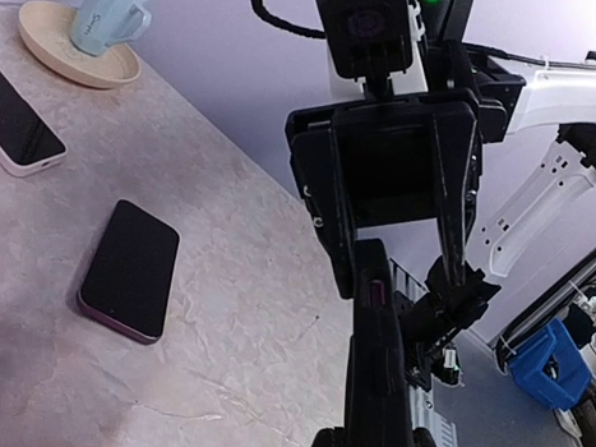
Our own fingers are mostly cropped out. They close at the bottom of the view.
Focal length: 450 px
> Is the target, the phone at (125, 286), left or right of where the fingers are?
left
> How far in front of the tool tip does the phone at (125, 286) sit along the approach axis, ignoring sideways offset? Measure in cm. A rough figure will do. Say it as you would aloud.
twenty centimetres
